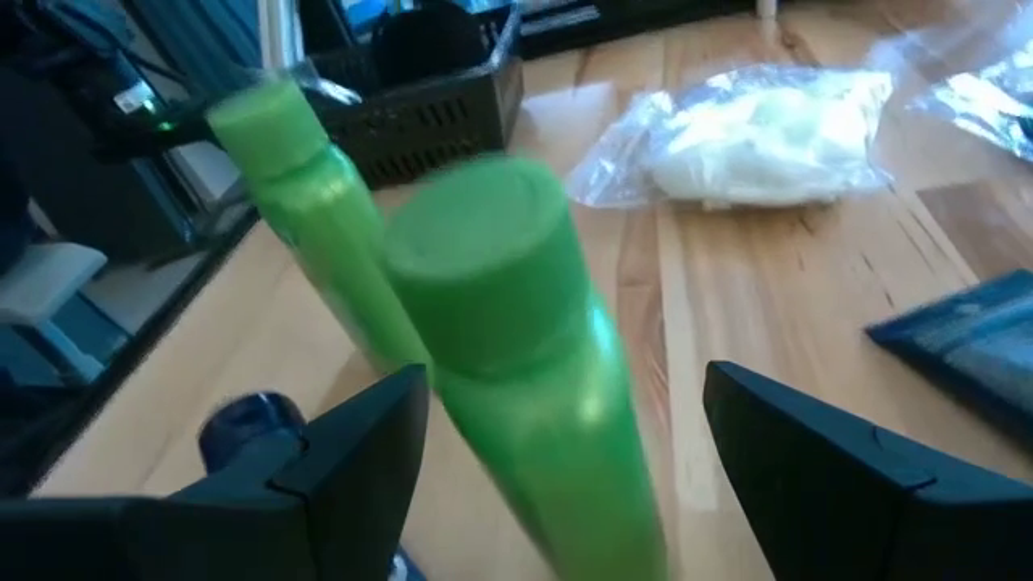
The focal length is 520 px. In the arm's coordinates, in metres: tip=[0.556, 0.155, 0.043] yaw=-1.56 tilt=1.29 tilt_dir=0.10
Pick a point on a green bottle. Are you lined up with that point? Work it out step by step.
Green bottle: at (481, 250)
Where the gripper would land if it went straight down: (614, 482)
Error right in the picture ≈ 0.001 m
Error up in the picture ≈ -0.031 m, ignoring height (the point only appears above the landing spot because of the viewpoint)
Picture right, in the arm's axes = (cos(yaw), sin(yaw)) = (cos(-1.56), sin(-1.56)) = (0.011, -1.000)
Picture up, in the arm's axes = (-sin(yaw), cos(yaw)) = (1.000, 0.011)
Move = error right × picture right + error up × picture up = 0.001 × (0.011, -1.000) + (-0.031) × (1.000, 0.011) = (-0.031, -0.001) m
Goal = tip + move = (0.556, 0.155) + (-0.031, -0.001) = (0.525, 0.154) m
Distance to move = √((-0.031)² + (-0.001)²) = 0.031 m
Lined up (within 0.02 m)? 0.031 ≥ 0.02, so no
